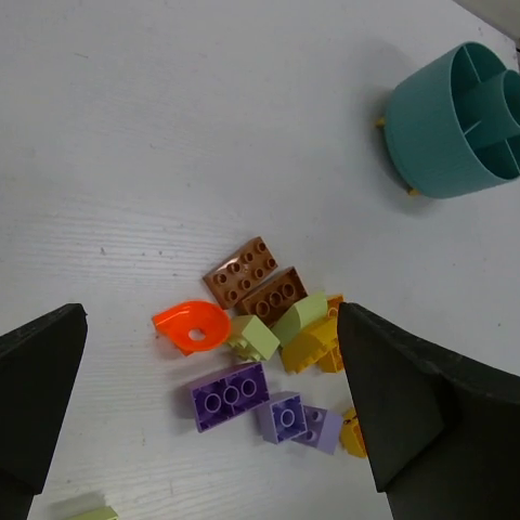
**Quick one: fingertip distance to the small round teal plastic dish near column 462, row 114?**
Roughly 40.6 cm.

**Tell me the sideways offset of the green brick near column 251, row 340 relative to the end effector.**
Right by 2.6 cm.

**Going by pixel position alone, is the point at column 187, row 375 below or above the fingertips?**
Below.

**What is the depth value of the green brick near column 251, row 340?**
Roughly 31.4 cm.

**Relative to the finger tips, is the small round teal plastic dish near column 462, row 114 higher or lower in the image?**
Higher.

